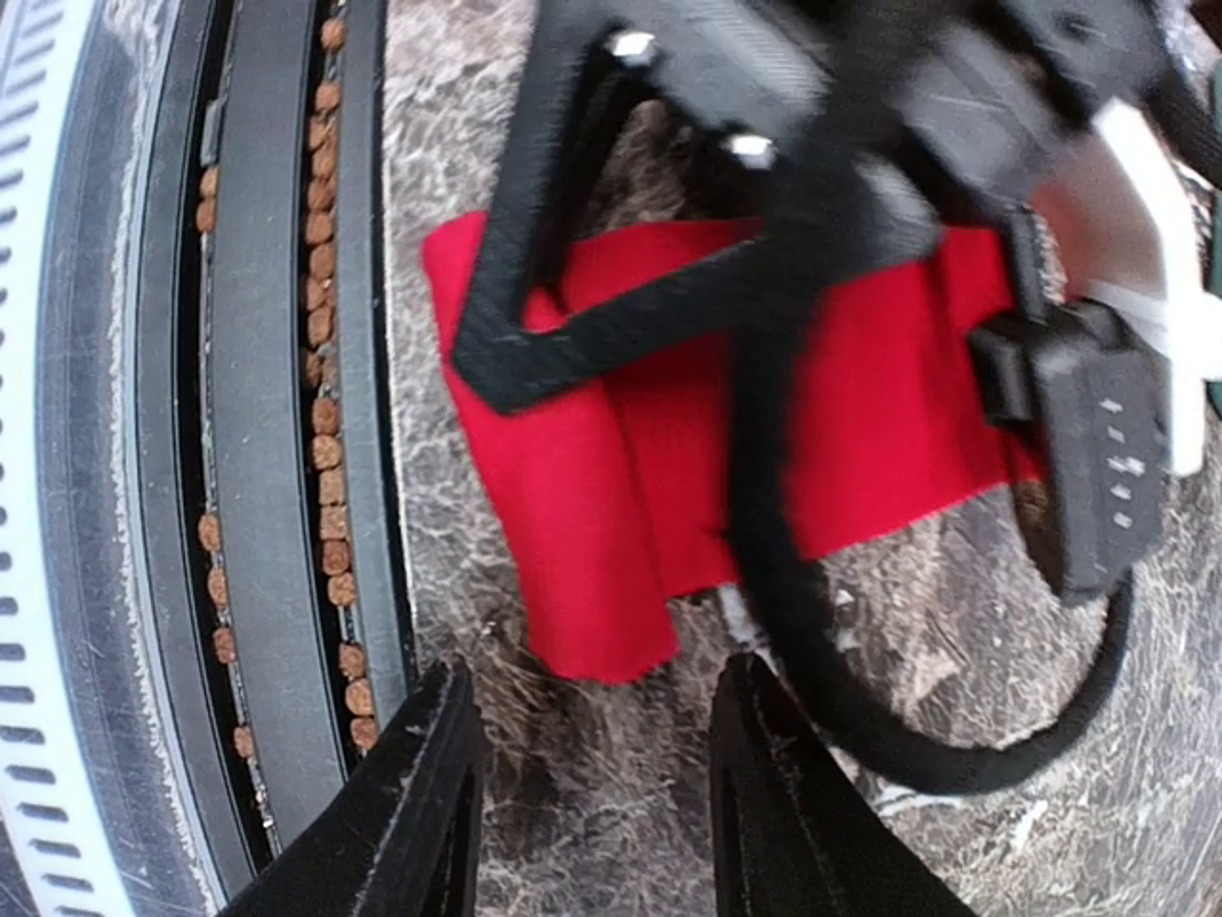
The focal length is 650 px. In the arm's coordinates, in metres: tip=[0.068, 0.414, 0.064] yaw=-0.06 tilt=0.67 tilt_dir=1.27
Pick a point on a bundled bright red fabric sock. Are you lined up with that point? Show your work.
Bundled bright red fabric sock: pixel (604, 478)
Where the gripper would land if lowered straight down: (567, 640)
Gap right in the picture ≈ 0.007 m
Gap up in the picture ≈ 0.028 m
Picture right, in the arm's axes = (cos(yaw), sin(yaw)) = (cos(-0.06), sin(-0.06)) = (0.998, -0.060)
Picture up, in the arm's axes = (-sin(yaw), cos(yaw)) = (0.060, 0.998)
Move = gap right × picture right + gap up × picture up = 0.007 × (0.998, -0.060) + 0.028 × (0.060, 0.998) = (0.009, 0.028) m
Target = tip + move = (0.068, 0.414) + (0.009, 0.028) = (0.077, 0.442) m
Length of the move = √(0.009² + 0.028²) = 0.029 m
Lined up (within 0.02 m)? 0.029 ≥ 0.02, so no
